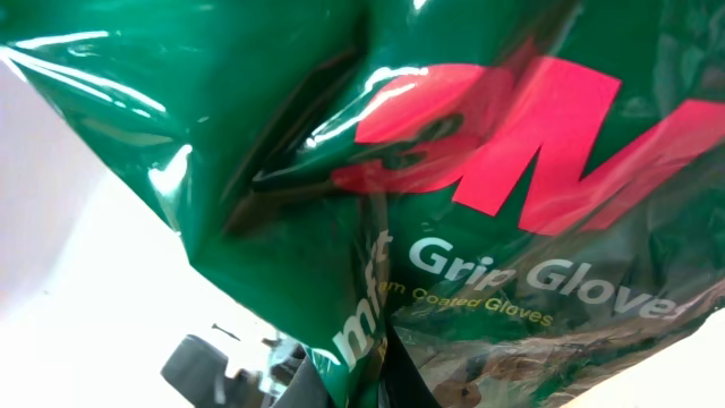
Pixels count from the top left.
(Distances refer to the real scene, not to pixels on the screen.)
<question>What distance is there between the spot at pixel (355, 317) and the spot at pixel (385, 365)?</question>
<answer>about 1.1cm</answer>
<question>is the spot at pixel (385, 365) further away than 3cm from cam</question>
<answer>yep</answer>
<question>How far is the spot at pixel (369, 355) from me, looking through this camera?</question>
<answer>about 7.0cm</answer>
